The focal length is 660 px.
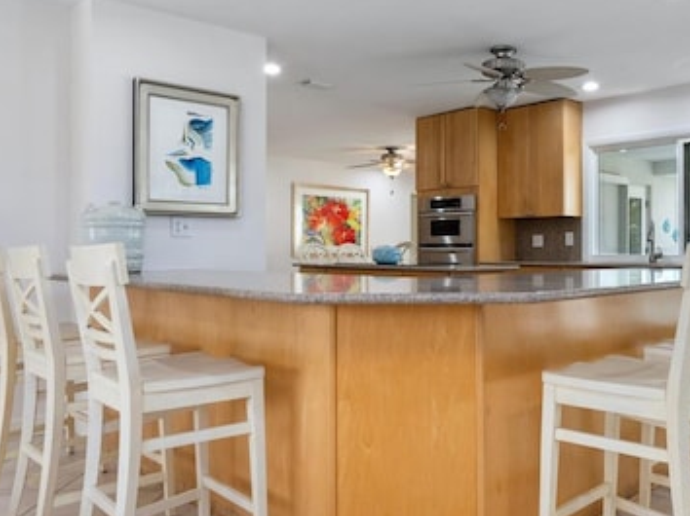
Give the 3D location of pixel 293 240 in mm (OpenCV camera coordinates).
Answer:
(-716, -259, 9526)

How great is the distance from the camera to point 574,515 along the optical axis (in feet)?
7.39

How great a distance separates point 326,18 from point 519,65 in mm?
1329

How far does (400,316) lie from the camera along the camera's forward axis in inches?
78.4

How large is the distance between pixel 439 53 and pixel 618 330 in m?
2.68

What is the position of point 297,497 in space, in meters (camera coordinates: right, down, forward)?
(-0.15, 0.77, 2.15)

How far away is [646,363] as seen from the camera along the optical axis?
7.02ft

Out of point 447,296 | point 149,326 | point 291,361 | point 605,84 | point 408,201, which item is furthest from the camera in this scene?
point 408,201

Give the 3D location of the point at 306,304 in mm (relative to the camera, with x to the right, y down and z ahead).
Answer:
(-113, 144, 2070)

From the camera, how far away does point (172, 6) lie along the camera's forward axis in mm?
3769

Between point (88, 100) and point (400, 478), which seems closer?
point (400, 478)

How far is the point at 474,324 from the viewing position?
1952mm

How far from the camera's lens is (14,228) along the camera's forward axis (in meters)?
3.70

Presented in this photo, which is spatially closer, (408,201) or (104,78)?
(104,78)

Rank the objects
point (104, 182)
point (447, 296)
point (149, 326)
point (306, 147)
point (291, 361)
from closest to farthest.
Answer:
point (447, 296), point (291, 361), point (149, 326), point (104, 182), point (306, 147)

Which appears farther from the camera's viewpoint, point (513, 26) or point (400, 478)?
point (513, 26)

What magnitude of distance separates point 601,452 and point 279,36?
3.14m

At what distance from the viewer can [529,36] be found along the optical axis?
4.12 meters

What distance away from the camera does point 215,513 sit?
8.50ft

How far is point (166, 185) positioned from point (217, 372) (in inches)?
81.6

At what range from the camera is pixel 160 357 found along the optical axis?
2.56 m

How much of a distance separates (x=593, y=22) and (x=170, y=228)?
112 inches

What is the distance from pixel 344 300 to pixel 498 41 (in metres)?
3.07
